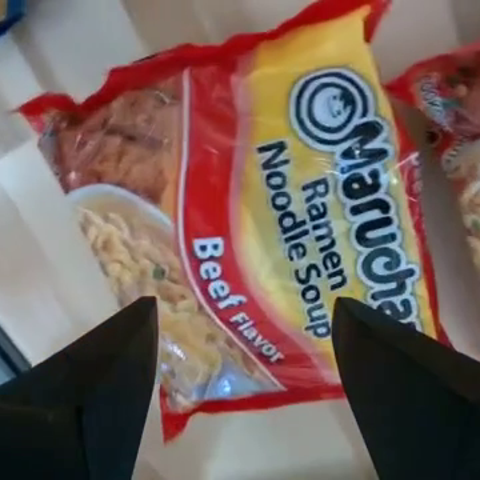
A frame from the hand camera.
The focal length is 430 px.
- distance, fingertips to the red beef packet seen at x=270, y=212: 31mm
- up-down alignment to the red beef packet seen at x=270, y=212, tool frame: 21mm up
